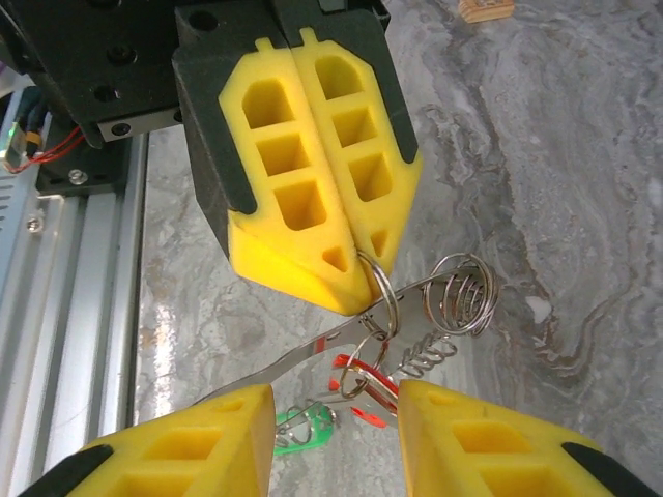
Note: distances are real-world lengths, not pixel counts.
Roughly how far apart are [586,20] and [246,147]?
1.949 feet

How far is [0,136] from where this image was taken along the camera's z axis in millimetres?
369

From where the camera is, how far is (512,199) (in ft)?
1.16

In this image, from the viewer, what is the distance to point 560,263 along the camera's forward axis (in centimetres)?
32.3

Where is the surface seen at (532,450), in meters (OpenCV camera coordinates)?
(0.031, 0.031, 0.061)

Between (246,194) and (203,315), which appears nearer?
(246,194)

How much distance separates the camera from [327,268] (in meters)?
0.09

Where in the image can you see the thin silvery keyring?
[381,300]

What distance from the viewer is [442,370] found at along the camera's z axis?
0.28 meters

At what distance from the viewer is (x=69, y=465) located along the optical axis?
6.0 centimetres

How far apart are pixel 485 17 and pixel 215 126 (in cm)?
52.2

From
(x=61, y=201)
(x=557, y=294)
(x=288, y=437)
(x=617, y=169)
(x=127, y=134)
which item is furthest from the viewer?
(x=617, y=169)

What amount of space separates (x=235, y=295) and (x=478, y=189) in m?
0.23

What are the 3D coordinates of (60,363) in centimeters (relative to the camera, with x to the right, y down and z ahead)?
(-18.4, 7.8, 27.0)

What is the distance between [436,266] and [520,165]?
0.15m

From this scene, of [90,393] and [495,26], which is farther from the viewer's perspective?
[495,26]

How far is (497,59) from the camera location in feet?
1.49

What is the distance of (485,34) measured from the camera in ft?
1.56
